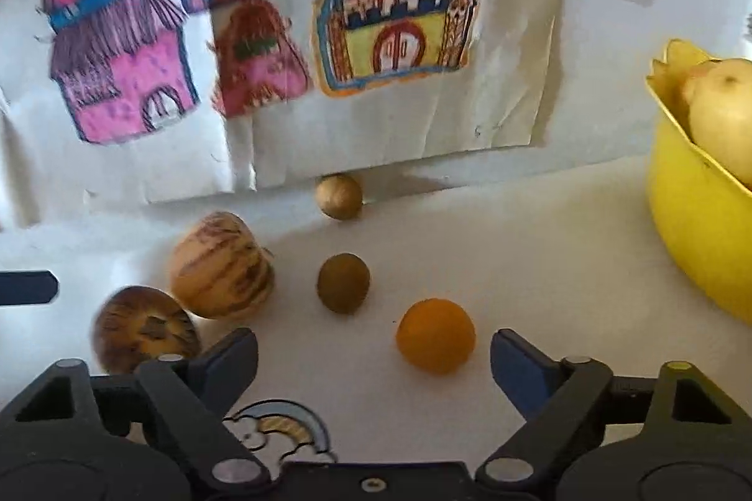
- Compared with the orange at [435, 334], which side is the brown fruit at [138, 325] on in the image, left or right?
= left
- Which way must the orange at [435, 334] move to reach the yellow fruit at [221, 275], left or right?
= left
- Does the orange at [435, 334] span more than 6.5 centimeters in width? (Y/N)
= N.
